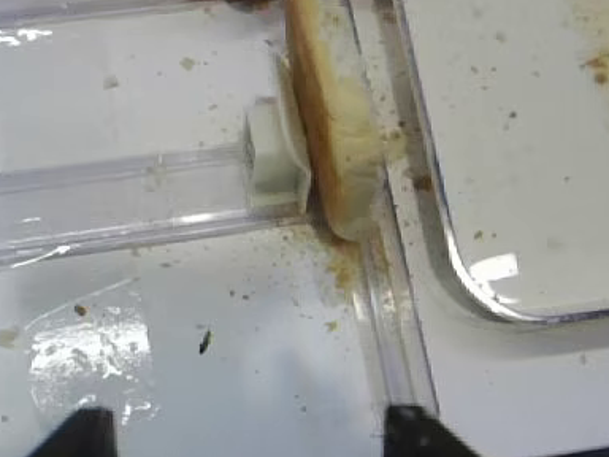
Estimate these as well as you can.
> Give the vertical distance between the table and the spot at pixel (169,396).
Roughly 0 millimeters.
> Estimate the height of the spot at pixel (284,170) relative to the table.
Roughly 35 millimeters.
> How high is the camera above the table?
Roughly 282 millimeters.
